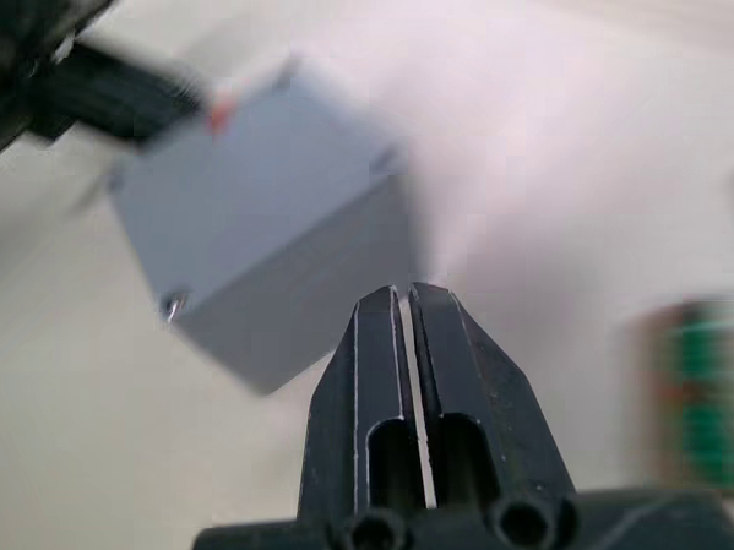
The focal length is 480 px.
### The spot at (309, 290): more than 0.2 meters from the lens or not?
no

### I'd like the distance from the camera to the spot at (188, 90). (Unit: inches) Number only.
7.6

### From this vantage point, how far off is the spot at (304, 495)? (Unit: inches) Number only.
2.4

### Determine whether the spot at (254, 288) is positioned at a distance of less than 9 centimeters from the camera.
no

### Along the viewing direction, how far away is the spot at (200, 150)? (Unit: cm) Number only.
14.2

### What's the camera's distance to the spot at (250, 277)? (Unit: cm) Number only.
11.6

